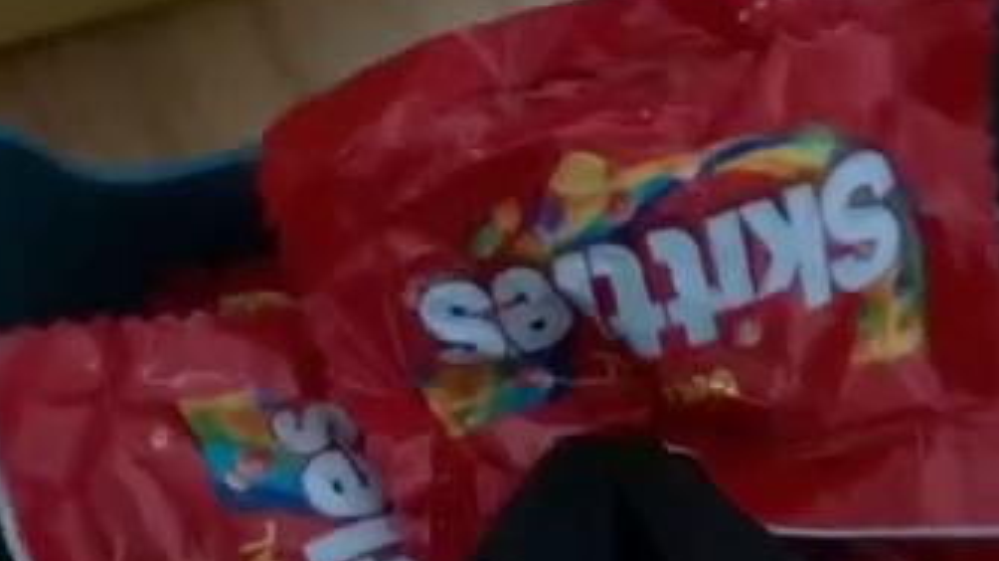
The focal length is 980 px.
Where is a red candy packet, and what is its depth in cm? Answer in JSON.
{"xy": [210, 544], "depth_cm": 9.9}
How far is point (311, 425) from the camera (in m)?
0.105
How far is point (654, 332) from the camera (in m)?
0.103
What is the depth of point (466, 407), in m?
0.104
